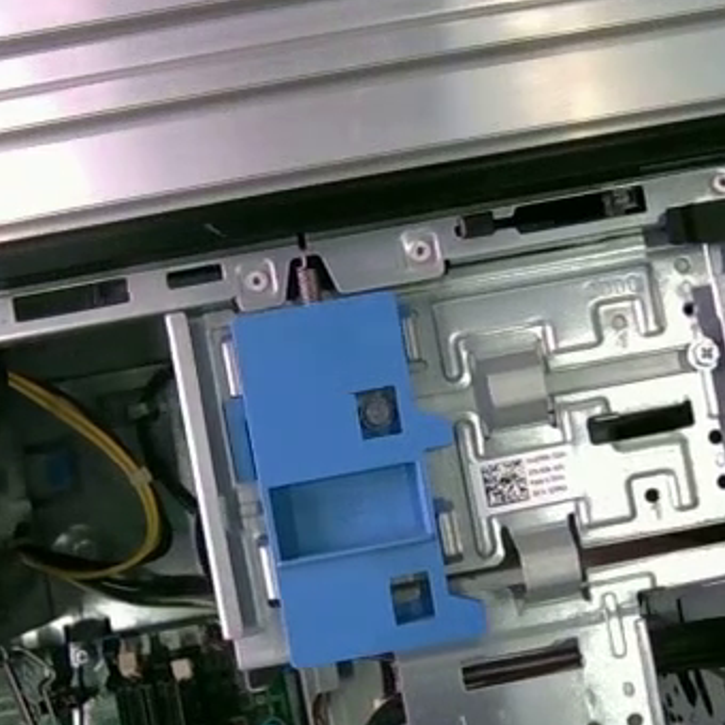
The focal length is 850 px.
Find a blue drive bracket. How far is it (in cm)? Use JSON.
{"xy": [342, 440], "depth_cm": 19.2}
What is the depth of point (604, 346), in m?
0.203
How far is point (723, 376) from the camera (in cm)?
20.0
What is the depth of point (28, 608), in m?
0.331
